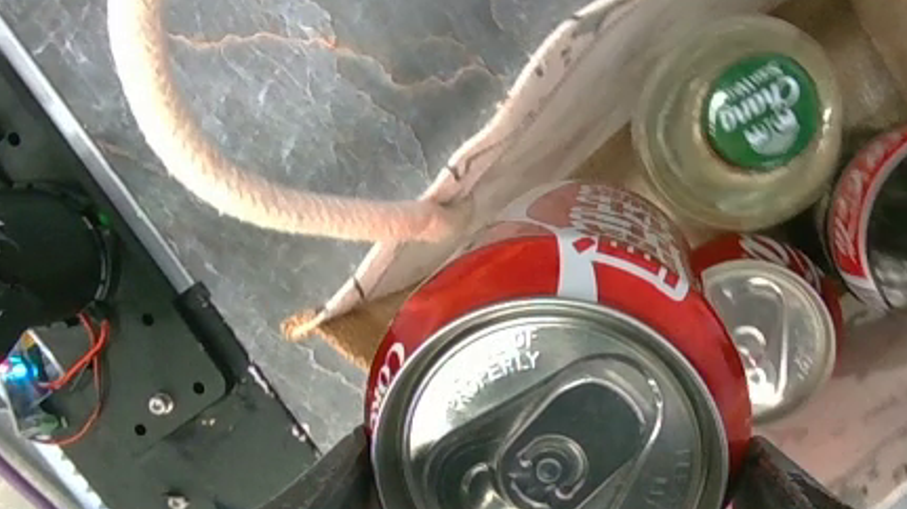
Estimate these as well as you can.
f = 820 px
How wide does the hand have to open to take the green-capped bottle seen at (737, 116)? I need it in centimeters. 6.3 centimeters
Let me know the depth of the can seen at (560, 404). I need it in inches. 5.0 inches
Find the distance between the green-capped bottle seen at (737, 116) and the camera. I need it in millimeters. 188 millimeters
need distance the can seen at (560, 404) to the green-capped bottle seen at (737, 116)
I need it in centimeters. 9.7 centimeters
